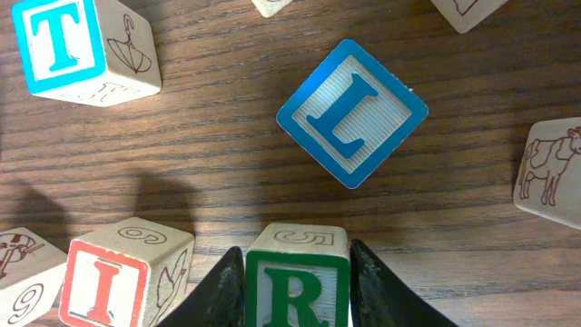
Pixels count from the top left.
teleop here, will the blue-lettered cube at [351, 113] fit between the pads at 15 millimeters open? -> no
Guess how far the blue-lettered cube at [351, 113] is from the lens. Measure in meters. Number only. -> 0.079
